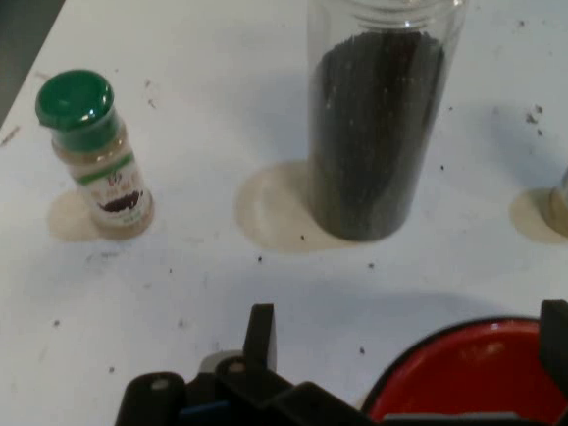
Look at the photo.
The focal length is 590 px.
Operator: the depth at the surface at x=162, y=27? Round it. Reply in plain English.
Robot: From the look of it, the surface at x=162, y=27 is 18 inches from the camera.
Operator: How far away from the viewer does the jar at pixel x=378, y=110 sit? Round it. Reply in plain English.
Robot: The photo places the jar at pixel x=378, y=110 at a depth of 10 inches.
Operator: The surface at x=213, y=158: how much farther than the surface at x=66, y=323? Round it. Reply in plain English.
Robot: From the viewpoint, the surface at x=213, y=158 is farther than the surface at x=66, y=323 by approximately 2 inches.
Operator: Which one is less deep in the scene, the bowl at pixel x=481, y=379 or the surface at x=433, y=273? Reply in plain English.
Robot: In the depth comparison of the bowl at pixel x=481, y=379 and the surface at x=433, y=273, the closer one is the bowl at pixel x=481, y=379.
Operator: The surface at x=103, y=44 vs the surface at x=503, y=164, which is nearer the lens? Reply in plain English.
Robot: Looking at the surface at x=103, y=44 and the surface at x=503, y=164, what sits nearer the lens is the surface at x=503, y=164.
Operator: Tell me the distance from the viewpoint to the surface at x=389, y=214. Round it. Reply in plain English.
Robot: The photo places the surface at x=389, y=214 at a depth of 13 inches.
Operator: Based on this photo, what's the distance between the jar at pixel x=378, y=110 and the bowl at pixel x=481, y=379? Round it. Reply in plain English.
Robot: Taking depth into account, the jar at pixel x=378, y=110 and the bowl at pixel x=481, y=379 are 5 inches apart.
